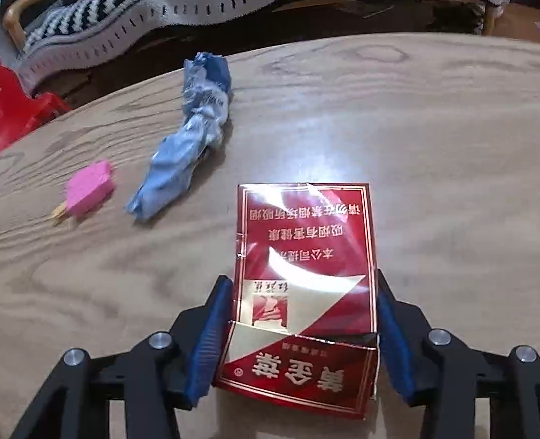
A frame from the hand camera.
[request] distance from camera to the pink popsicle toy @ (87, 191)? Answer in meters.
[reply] 0.187 meters
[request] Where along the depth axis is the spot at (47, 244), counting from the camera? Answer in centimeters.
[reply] 19.0 centimeters
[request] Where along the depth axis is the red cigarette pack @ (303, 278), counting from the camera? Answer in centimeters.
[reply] 10.8 centimeters
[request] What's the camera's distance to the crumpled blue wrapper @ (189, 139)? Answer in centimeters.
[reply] 17.1 centimeters
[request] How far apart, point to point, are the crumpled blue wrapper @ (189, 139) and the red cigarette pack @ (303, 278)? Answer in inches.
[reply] 4.3 inches
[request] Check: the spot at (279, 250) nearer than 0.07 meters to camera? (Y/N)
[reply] N
